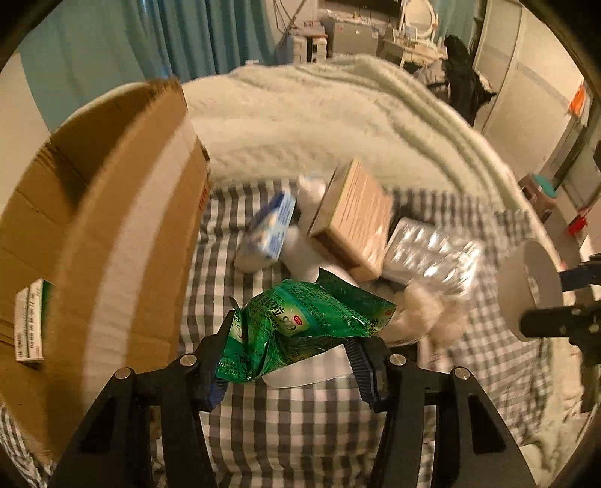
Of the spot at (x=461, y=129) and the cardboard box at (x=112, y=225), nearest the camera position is the cardboard box at (x=112, y=225).
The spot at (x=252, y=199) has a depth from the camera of 0.264 meters.
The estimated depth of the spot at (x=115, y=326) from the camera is 0.092 meters.
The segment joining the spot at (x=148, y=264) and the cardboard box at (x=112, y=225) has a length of 0.040 meters.
